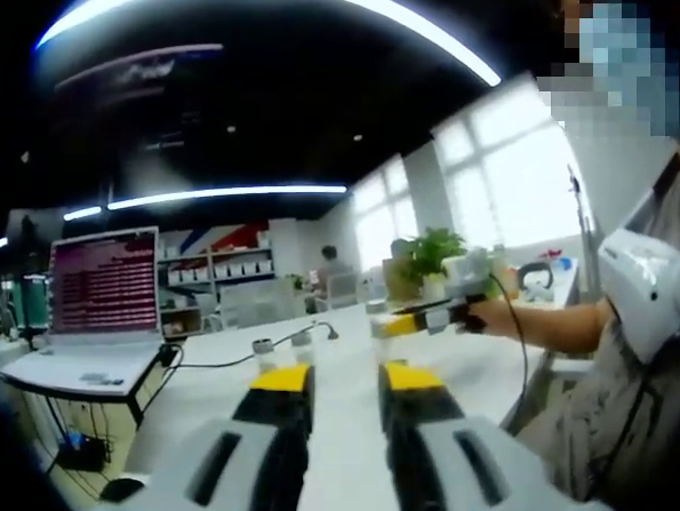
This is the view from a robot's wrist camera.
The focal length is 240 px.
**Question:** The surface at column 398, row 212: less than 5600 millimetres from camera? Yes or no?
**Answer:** Yes.

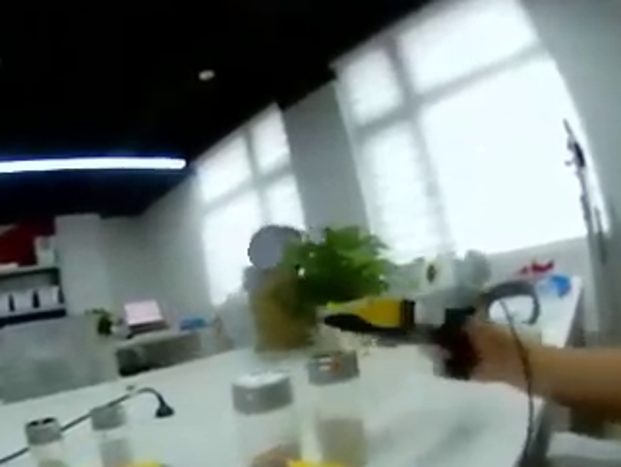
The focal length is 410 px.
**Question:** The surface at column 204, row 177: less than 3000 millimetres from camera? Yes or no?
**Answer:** No.

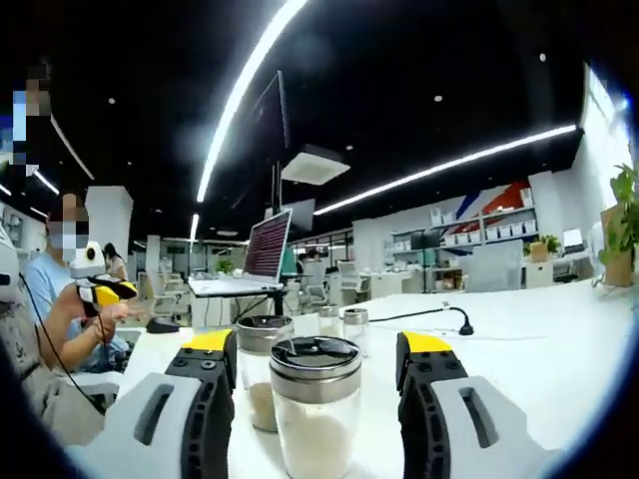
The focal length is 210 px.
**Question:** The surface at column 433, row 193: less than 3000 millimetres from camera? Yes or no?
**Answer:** No.

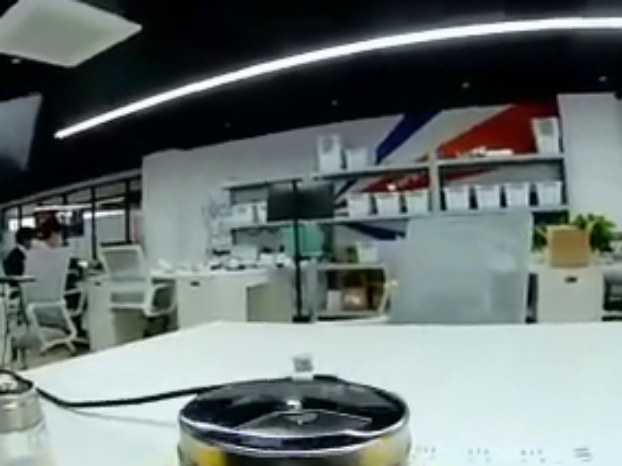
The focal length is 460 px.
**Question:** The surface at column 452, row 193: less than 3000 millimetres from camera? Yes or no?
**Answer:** No.

